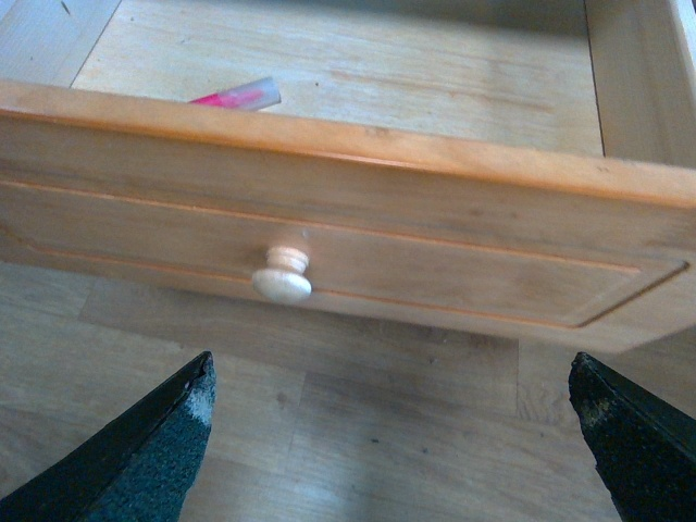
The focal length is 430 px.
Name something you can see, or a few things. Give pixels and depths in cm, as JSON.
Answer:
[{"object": "knob", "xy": [282, 275], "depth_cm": 17.0}, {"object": "pink marker", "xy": [234, 97], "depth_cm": 25.5}, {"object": "drawer", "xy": [326, 163], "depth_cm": 12.4}]

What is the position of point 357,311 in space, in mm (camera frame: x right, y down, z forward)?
(5, 25, 237)

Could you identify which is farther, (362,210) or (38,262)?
(38,262)

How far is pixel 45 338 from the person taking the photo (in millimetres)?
498

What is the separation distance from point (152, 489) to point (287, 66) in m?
0.269

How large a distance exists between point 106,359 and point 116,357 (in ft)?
0.040

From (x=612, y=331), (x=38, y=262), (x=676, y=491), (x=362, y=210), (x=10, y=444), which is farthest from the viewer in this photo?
(x=10, y=444)

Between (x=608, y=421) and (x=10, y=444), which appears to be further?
(x=10, y=444)

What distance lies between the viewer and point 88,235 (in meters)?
0.197

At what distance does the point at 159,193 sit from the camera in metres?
0.154

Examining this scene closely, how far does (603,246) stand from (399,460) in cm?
37.7

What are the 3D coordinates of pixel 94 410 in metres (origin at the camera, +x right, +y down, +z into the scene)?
(-0.278, 0.157, 0.468)

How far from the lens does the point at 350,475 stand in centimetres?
44.6

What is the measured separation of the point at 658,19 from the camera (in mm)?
217

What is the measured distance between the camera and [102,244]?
8.04 inches

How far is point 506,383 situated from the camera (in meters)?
0.488

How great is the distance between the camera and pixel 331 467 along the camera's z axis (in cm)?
44.9

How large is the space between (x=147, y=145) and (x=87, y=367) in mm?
455
